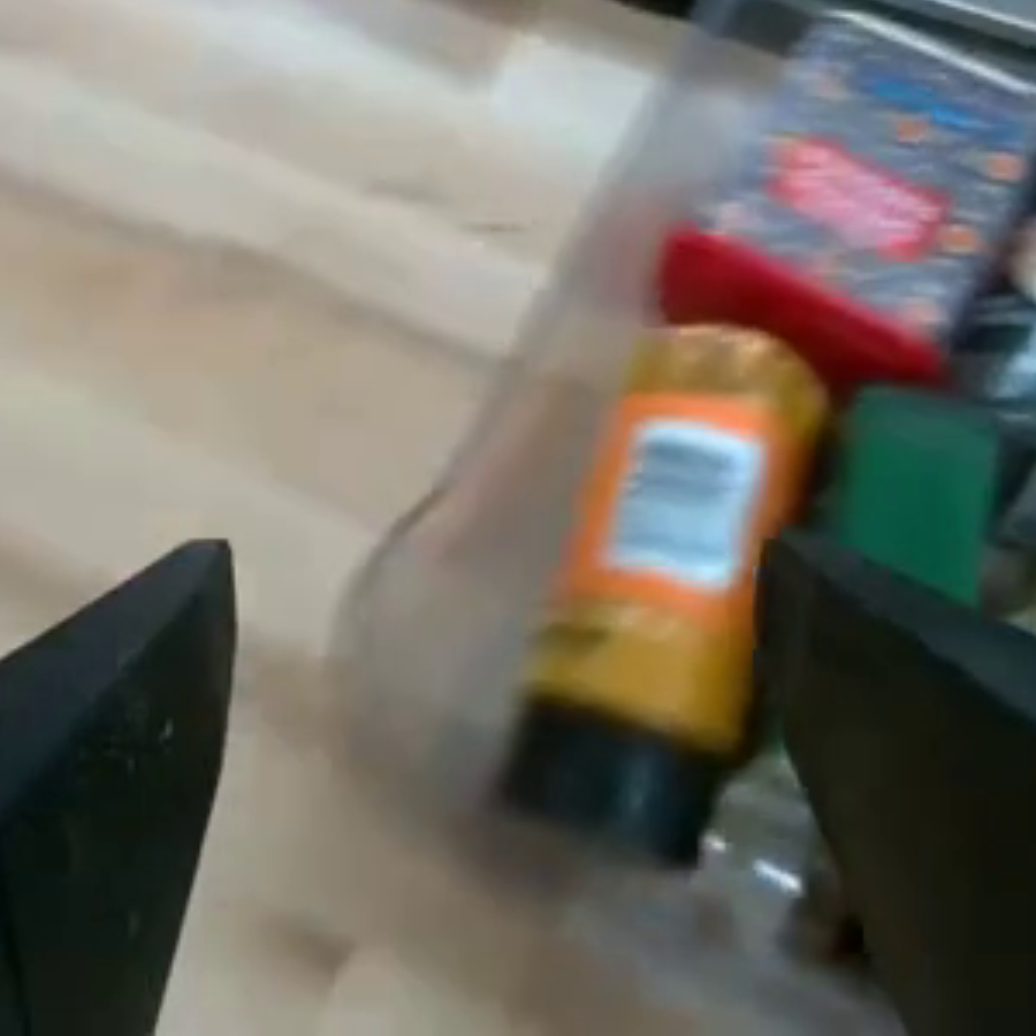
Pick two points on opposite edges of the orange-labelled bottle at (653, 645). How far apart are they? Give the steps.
Real span ≈ 11.1 cm
Endpoints: (597, 834), (748, 328)
Apparent span = √((748 − 597)² + (834 − 328)²) = 528 px
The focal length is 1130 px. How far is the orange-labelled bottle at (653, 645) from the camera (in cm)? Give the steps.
Depth = focal length × real span ÷ apparent span = 1130 × 11.1 ÷ 528 = 23.8 cm
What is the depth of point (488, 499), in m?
0.291
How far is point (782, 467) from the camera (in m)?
0.237
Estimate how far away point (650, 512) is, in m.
0.235
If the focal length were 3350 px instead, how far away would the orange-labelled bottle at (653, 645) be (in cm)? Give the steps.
Depth = focal length × real span ÷ apparent span = 3350 × 11.1 ÷ 528 = 70.4 cm
